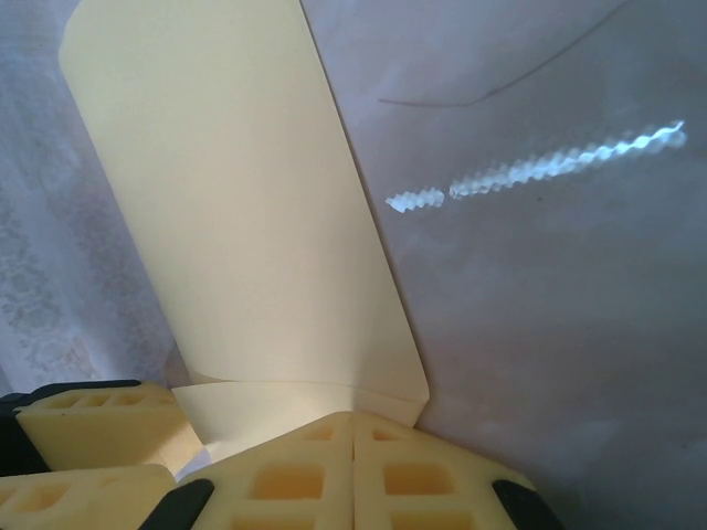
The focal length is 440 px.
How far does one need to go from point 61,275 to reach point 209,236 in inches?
5.86

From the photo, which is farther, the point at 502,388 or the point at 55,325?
the point at 55,325

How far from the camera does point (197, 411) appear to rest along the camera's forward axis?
141mm

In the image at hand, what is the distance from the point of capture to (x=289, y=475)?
0.231ft

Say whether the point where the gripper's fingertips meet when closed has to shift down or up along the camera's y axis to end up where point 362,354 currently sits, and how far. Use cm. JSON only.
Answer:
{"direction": "up", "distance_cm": 1.9}

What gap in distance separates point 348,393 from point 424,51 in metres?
0.066

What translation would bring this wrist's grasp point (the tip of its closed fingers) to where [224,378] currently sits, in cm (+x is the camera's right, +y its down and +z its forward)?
(-3.8, -0.4, 3.1)

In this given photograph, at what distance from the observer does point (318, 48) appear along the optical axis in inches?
2.66

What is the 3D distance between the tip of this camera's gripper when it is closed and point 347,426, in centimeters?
1.3

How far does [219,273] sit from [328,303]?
0.037 metres

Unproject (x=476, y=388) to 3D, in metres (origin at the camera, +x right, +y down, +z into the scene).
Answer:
(0.020, 0.019, 0.069)

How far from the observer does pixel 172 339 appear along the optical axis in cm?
14.2

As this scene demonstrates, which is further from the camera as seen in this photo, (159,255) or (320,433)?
(159,255)

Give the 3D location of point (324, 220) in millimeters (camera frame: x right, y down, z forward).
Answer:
(-5, -9, 79)

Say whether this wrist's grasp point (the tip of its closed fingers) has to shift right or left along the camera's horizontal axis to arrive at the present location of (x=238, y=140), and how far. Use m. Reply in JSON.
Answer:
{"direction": "left", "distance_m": 0.024}

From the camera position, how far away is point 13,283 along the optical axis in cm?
29.8

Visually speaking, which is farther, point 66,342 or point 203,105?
point 66,342

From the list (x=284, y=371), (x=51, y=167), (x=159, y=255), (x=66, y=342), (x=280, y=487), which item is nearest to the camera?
(x=280, y=487)

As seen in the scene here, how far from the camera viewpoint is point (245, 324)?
0.109 meters

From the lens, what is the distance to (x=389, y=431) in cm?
8.1

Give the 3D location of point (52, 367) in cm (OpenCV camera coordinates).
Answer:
(-21.6, 7.0, 30.8)

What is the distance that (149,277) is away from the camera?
0.457 ft

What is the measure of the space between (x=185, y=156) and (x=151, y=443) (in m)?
0.094

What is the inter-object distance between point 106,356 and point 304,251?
0.166 metres

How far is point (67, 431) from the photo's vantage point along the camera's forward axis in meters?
0.136

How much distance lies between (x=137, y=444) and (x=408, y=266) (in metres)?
0.118

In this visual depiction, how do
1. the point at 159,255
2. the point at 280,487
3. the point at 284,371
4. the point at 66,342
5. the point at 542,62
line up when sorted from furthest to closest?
the point at 66,342, the point at 159,255, the point at 284,371, the point at 280,487, the point at 542,62
